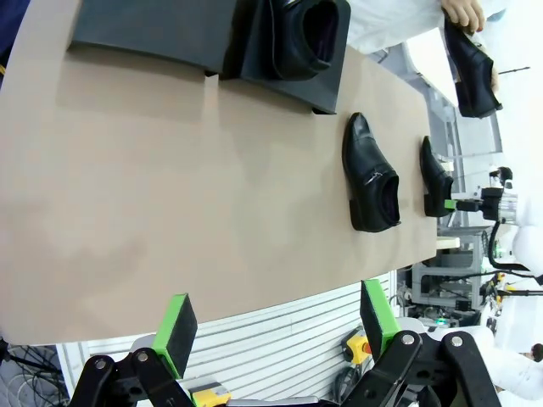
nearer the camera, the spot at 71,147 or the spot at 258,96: the spot at 71,147
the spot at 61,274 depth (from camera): 31cm
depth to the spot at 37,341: 28cm
